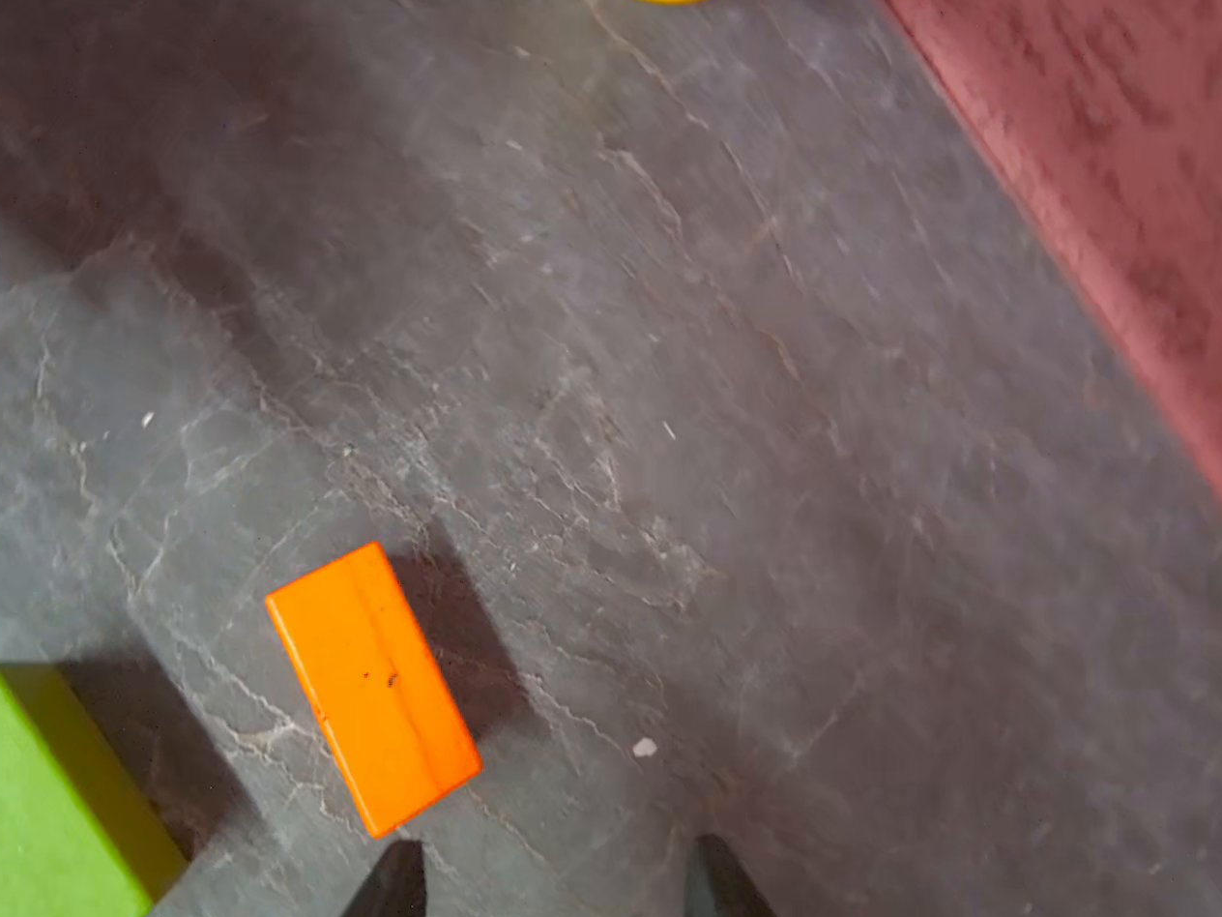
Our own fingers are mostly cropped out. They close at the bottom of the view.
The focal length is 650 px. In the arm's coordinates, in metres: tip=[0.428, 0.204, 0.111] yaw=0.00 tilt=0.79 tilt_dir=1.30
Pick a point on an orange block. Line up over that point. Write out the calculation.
Orange block: at (375, 691)
Where the gripper would land: (463, 805)
Gap right in the picture ≈ -0.027 m
Gap up in the picture ≈ 0.028 m
Picture right, in the arm's axes = (cos(yaw), sin(yaw)) = (cos(0.00), sin(0.00)) = (1.000, 0.000)
Picture up, in the arm's axes = (-sin(yaw), cos(yaw)) = (0.000, 1.000)
Move = gap right * picture right + gap up * picture up = -0.027 * (1.000, 0.000) + 0.028 * (0.000, 1.000) = (-0.027, 0.028) m
New position = tip + move = (0.428, 0.204) + (-0.027, 0.028) = (0.401, 0.232) m
Distance to move = sqrt((-0.027)^2 + 0.028^2) = 0.039 m
Lined up already (within 0.02 m)? 0.039 >= 0.02, so no
